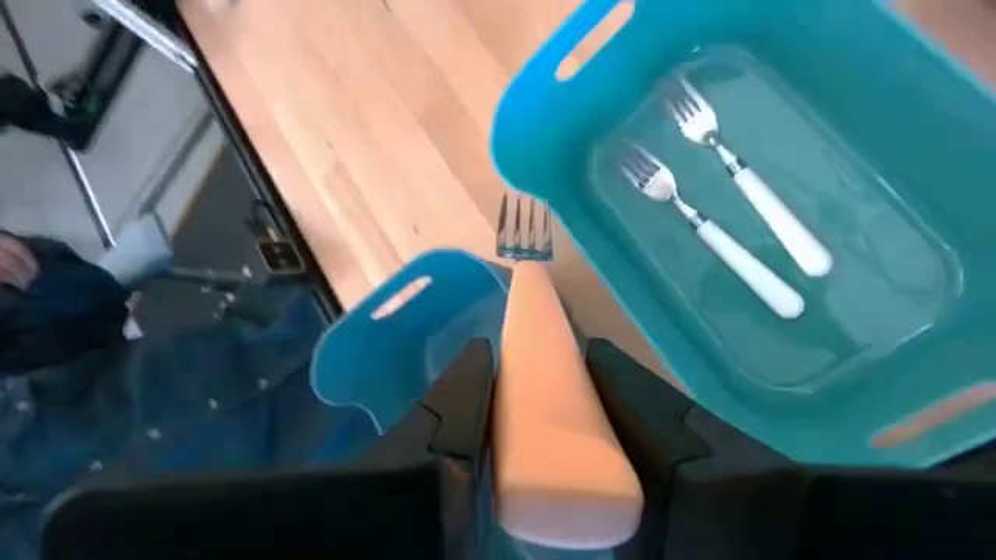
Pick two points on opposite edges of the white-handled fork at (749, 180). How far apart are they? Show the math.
True size ≈ 17.0 cm
Endpoints: (666, 84), (828, 271)
Apparent size = √((828 - 666)² + (271 - 84)²) = 247 px
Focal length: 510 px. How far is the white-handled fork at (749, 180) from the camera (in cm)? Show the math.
Depth = focal length · true size / apparent size = 510 · 17.0 / 247 = 35.1 cm
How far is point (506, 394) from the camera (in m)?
0.080
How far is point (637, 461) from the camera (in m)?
0.071
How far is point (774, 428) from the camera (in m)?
0.327
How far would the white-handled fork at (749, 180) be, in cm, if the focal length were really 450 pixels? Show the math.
Depth = focal length · true size / apparent size = 450 · 17.0 / 247 = 31.0 cm
